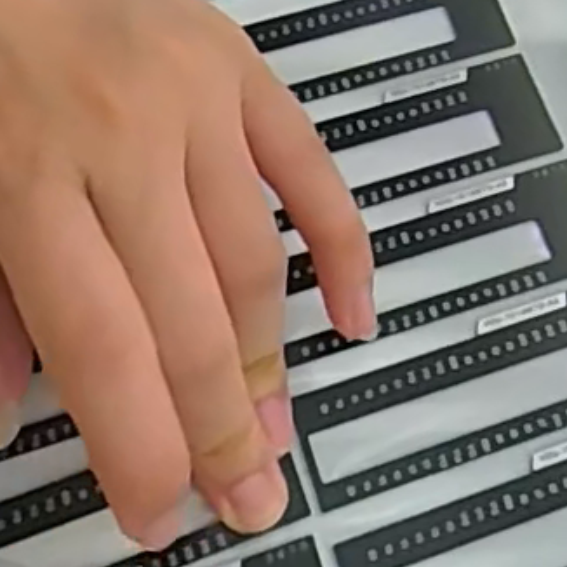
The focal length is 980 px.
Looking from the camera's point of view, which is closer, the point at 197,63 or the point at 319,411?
the point at 197,63

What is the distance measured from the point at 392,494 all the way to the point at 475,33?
0.395ft

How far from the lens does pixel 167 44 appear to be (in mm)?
198

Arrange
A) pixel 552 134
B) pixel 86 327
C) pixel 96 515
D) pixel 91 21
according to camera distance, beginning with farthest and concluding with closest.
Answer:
pixel 552 134 > pixel 96 515 > pixel 91 21 > pixel 86 327

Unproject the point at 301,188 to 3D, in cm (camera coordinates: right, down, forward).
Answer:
(0.4, -2.0, 20.2)

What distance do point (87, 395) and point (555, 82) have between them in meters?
0.15

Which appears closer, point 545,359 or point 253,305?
point 253,305

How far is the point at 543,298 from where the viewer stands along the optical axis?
0.24 metres

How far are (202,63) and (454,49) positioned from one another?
8.4 cm

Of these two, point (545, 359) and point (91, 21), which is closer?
point (91, 21)

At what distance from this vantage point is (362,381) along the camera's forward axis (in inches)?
9.04

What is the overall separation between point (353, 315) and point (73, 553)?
7.7 cm

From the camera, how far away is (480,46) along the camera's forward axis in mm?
254

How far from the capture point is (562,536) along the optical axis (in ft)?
0.72

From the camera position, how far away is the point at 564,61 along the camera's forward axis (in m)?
0.26

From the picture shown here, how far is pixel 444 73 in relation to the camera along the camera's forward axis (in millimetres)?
253

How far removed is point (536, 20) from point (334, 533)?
0.14 meters

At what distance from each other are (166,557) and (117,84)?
100mm

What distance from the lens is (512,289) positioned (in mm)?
237

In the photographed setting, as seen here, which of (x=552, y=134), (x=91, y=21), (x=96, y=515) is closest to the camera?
(x=91, y=21)

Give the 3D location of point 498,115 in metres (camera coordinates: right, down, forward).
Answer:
(0.056, -0.044, 0.249)

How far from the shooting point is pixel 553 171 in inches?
9.65

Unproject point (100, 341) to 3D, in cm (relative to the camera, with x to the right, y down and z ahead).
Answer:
(-3.0, 0.9, 16.9)
